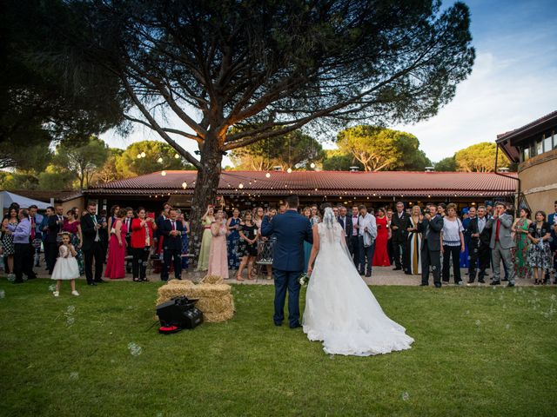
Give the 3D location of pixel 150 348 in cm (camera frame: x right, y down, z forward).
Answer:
(-146, 161, 453)

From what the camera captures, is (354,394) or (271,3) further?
(271,3)

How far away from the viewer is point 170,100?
1253 cm

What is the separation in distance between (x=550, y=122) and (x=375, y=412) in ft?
50.1

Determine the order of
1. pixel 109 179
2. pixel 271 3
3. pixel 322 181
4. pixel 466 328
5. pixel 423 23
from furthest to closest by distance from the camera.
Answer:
1. pixel 109 179
2. pixel 322 181
3. pixel 423 23
4. pixel 271 3
5. pixel 466 328

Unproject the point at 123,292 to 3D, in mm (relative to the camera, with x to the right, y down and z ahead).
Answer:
(-3123, 1688, 7945)

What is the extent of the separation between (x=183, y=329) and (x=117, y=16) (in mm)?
8478

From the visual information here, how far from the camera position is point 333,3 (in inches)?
393

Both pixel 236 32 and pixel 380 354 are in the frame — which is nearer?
pixel 380 354

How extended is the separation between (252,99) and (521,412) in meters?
12.4

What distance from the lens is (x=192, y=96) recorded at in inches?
513

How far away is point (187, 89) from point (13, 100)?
6640 mm

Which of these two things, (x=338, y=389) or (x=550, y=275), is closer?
(x=338, y=389)

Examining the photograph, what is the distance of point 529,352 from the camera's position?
4.45 m

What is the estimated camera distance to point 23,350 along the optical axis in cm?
439

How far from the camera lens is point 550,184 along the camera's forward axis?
1483 cm

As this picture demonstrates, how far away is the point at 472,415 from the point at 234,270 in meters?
9.06

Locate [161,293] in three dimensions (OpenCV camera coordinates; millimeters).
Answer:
(-1741, 1262, 5879)

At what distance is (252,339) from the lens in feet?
16.2

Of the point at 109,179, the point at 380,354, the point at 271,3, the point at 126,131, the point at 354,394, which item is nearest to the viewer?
the point at 354,394

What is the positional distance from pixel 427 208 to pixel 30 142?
1519cm

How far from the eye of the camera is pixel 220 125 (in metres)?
12.3

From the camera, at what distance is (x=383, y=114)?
42.8ft
